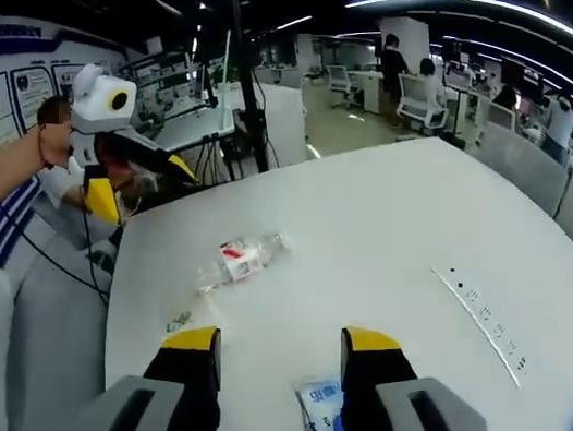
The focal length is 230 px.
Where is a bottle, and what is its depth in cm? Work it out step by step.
Pixel: (245, 255)
Endpoints: (200, 272), (284, 243)
Span in pixels = sqrt((284 - 200)^2 + (272 - 243)^2) = 89 px
Physical span: about 14.2 cm
Depth = focal length * physical span / span in pixels = 230 * 14.2 / 89 = 36.7 cm
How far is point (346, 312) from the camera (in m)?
0.296
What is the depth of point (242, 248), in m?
0.340
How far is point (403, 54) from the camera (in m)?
2.173
